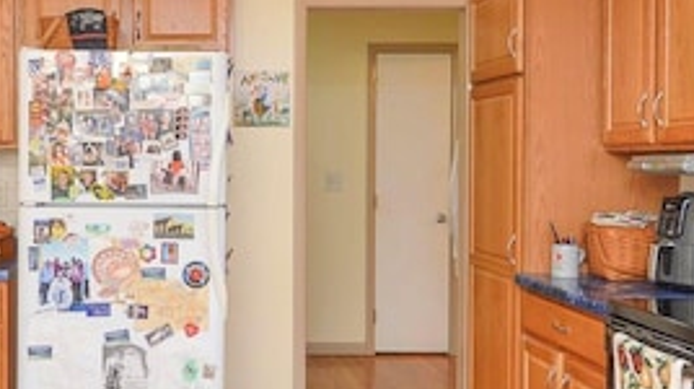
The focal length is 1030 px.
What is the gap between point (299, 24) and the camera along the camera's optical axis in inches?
179

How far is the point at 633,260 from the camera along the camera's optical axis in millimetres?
3637

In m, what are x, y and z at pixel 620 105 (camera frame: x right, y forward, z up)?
(0.91, 3.73, 0.30)

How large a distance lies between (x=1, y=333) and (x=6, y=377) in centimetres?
17

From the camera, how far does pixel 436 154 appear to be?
6.83m

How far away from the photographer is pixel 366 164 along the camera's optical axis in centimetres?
672

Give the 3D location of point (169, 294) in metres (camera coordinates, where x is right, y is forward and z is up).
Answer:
(-0.61, 3.47, -0.34)

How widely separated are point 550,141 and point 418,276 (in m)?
3.02

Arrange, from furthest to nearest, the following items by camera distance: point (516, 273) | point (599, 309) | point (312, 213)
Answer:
point (312, 213), point (516, 273), point (599, 309)

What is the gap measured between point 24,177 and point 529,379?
6.21ft

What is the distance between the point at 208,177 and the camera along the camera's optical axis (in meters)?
3.50

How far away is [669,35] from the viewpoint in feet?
11.2

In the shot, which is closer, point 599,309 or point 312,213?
point 599,309

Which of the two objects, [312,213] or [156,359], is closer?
[156,359]

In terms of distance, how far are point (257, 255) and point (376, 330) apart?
8.15 feet

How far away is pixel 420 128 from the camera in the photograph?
6800 millimetres

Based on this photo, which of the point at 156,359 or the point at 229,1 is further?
the point at 229,1

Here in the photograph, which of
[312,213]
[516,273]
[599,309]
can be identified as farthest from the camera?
[312,213]

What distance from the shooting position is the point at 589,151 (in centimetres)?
393

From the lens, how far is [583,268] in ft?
12.5

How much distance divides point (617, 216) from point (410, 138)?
3143 millimetres

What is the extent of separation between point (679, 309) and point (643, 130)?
0.88 meters

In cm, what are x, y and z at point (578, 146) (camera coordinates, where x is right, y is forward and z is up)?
(82, 392, 17)
